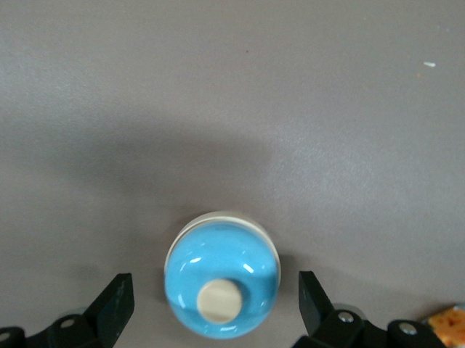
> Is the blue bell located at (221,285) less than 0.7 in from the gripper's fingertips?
No.
